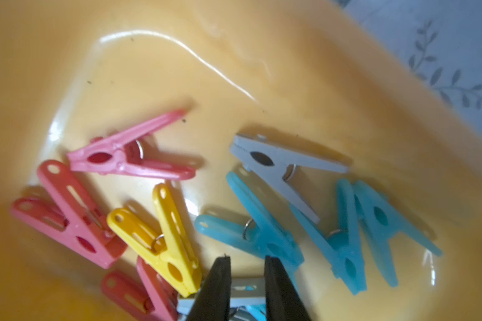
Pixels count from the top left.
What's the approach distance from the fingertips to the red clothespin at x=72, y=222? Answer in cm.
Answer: 1.2 centimeters from the fingertips.
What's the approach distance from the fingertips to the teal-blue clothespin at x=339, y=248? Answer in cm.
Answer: 1.1 centimeters from the fingertips.
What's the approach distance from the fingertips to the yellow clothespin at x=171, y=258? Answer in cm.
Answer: 0.7 centimeters from the fingertips.
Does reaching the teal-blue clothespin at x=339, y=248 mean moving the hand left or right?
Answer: Pretty sure it's right.
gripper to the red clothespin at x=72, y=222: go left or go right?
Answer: Pretty sure it's left.
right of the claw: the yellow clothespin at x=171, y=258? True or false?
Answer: False
